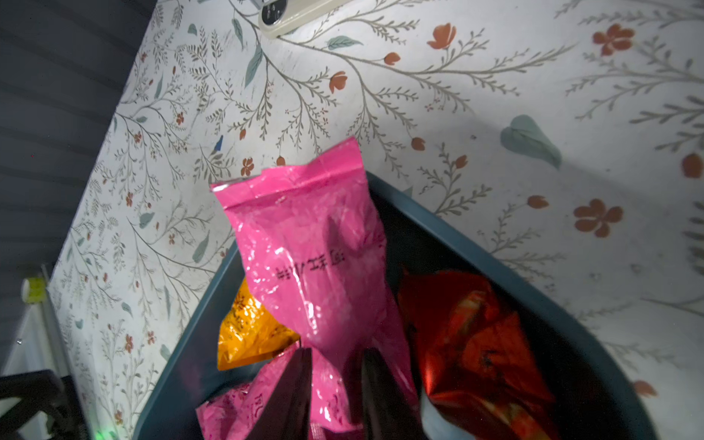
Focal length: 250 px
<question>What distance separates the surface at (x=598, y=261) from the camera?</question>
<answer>about 12.5 cm</answer>
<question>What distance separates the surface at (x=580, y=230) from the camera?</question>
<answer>about 12.8 cm</answer>
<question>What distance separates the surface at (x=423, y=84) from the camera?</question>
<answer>about 16.4 cm</answer>
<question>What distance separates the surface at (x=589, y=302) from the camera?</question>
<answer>about 12.5 cm</answer>
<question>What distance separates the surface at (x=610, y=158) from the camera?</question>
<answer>about 12.6 cm</answer>
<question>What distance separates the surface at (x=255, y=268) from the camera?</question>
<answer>about 8.7 cm</answer>
